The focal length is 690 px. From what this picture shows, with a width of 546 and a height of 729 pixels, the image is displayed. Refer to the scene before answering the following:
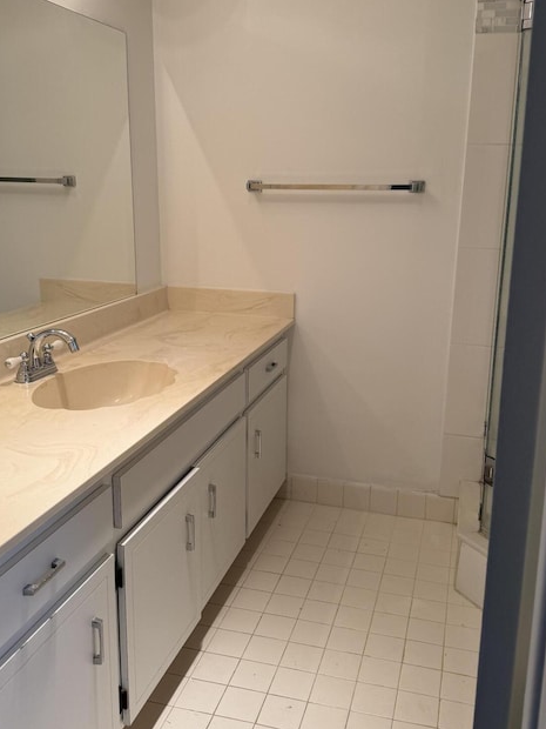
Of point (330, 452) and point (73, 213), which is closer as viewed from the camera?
point (73, 213)

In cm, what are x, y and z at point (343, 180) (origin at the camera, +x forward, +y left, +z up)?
(263, -27, 70)

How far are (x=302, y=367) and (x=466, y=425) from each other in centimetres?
70

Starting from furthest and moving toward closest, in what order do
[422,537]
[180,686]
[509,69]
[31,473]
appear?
[422,537], [509,69], [180,686], [31,473]

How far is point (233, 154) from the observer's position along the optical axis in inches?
106

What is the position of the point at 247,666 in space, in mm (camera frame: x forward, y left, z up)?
(2058, 75, -876)

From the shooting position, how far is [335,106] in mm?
2567

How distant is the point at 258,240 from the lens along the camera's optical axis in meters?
2.77

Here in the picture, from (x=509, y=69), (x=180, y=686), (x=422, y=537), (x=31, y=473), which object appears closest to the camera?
(x=31, y=473)

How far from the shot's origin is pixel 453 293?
103 inches

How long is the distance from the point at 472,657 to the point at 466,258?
1360 millimetres

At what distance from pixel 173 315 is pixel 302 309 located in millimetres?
525

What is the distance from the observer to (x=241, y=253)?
9.18 feet

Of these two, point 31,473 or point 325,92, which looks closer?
point 31,473

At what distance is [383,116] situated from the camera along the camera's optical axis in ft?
8.31

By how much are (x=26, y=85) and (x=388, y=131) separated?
4.15 ft

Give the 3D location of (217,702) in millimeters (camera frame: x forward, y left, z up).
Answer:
(1920, 149, -914)

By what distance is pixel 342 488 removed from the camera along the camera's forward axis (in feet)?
9.77

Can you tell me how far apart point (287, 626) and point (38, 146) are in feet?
5.54

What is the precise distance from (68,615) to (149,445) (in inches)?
16.7

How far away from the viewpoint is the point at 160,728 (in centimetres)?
183

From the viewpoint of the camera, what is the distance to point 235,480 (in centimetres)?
230

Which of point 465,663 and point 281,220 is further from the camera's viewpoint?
point 281,220
